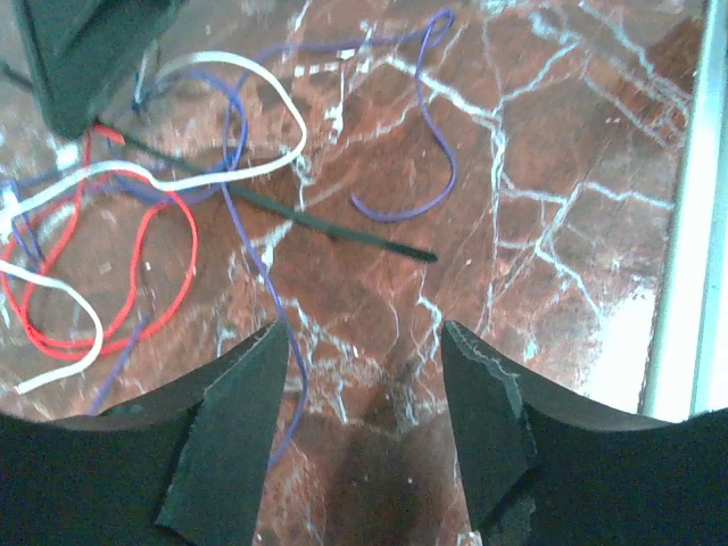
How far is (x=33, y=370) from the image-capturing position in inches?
8.06

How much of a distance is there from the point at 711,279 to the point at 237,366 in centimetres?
19.6

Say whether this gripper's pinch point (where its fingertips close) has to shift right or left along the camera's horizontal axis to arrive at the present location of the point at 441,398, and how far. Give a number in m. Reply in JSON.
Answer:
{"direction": "right", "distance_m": 0.037}

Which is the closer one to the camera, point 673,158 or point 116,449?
point 116,449

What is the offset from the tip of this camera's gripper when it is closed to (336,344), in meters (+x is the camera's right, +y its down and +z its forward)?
(-0.006, 0.012, 0.044)

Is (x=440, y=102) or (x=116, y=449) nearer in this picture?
(x=116, y=449)

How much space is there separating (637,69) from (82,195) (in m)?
0.315

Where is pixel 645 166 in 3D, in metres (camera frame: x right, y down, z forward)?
(0.136, -0.052, 0.213)

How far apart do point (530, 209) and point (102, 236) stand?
21.9 cm

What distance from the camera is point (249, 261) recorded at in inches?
8.53

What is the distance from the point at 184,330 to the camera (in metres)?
0.205

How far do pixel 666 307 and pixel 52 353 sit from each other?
0.899 ft

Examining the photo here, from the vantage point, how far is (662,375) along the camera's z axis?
17.2cm

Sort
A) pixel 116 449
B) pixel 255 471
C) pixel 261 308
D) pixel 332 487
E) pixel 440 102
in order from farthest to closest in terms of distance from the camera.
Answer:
pixel 440 102, pixel 261 308, pixel 332 487, pixel 255 471, pixel 116 449

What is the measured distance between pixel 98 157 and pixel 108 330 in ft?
0.372

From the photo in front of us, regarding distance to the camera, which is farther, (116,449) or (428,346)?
(428,346)

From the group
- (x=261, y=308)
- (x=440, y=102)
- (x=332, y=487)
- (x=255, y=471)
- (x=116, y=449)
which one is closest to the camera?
(x=116, y=449)

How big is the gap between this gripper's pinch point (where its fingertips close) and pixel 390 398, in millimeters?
48

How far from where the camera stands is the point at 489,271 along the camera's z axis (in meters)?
0.200

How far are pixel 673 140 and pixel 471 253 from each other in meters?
0.119

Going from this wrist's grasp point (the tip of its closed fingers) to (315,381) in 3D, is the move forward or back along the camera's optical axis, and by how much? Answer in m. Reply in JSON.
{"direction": "forward", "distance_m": 0.038}

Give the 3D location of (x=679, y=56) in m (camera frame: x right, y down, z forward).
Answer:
(0.172, -0.119, 0.240)

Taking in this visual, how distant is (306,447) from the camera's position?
0.176 meters

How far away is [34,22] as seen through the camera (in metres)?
0.174

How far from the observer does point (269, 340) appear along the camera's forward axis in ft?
0.405

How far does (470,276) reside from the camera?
20.0 centimetres

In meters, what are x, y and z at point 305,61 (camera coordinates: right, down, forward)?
(-0.037, -0.132, 0.274)
